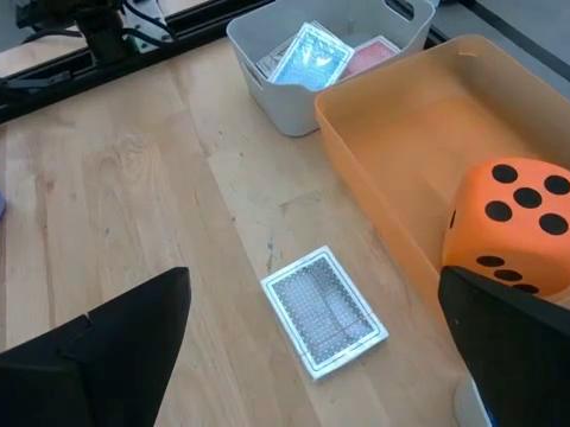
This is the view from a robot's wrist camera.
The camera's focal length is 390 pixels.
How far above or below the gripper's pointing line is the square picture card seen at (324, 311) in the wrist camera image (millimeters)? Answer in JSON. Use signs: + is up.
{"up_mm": -122}
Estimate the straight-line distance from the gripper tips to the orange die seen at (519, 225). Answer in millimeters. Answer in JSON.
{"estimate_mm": 202}
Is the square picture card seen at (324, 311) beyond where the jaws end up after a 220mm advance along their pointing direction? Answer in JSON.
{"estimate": false}
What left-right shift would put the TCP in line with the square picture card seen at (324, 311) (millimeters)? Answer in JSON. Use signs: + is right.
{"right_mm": 27}
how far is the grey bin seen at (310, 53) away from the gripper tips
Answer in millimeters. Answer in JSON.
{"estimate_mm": 367}
